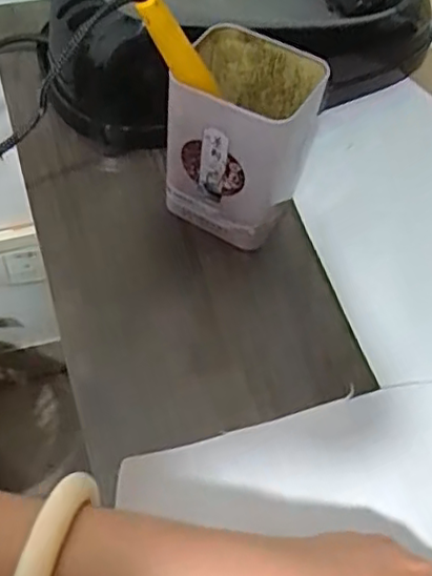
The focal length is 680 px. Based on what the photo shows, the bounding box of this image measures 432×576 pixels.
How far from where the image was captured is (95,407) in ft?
1.228

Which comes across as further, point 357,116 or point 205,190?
point 357,116

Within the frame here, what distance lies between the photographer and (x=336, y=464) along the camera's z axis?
0.359m

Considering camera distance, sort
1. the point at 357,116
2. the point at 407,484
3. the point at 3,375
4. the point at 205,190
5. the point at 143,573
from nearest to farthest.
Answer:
the point at 143,573
the point at 407,484
the point at 205,190
the point at 357,116
the point at 3,375

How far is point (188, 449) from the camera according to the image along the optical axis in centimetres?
36.4

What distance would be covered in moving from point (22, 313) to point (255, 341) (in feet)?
1.887

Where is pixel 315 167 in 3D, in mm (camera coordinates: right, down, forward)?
(70, -84, 471)

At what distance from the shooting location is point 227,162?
1.228 feet

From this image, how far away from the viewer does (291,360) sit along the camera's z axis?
1.310ft

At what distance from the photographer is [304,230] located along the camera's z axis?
0.443m

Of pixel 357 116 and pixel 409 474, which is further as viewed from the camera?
pixel 357 116

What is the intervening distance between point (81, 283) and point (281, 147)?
0.149 meters

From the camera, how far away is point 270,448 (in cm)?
36.3

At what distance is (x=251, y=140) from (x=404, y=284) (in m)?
0.142

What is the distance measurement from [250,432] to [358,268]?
0.130 m

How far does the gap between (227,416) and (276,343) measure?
0.056 meters

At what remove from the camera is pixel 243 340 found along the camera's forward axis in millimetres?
406

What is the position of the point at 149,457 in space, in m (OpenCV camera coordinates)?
(-0.034, 0.088, 0.355)

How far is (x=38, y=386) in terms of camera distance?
104.7cm

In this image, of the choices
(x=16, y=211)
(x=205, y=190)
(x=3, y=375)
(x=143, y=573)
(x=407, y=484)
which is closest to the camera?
(x=143, y=573)

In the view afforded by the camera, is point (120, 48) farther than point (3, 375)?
No

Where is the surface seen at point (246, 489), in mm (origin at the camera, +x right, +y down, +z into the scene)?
(15, 103, 356)

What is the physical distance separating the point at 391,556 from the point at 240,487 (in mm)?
97
